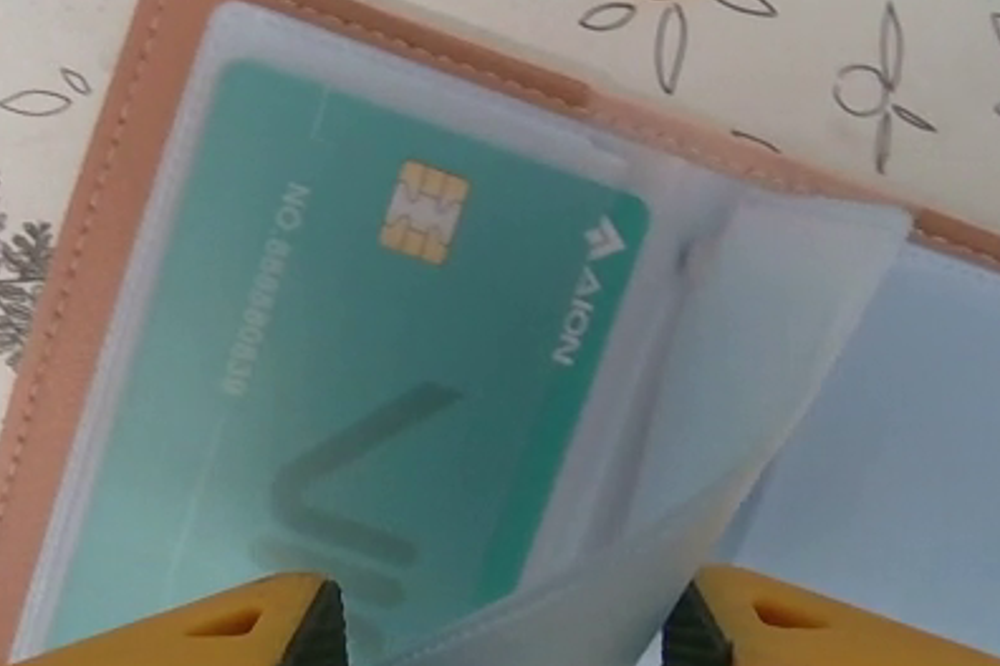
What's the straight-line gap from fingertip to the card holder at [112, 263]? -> That's about 0.073 m.
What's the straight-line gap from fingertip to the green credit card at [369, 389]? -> That's about 0.038 m.
